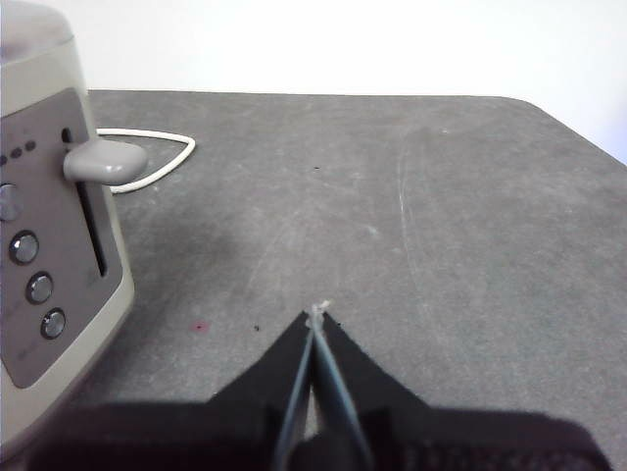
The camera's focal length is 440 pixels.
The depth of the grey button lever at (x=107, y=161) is 198mm.
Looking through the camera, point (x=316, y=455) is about 90mm away.
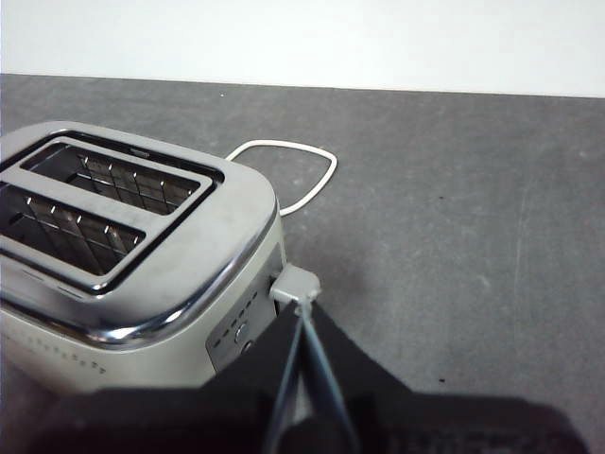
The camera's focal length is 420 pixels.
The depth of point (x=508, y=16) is 636mm.
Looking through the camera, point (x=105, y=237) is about 286mm away.
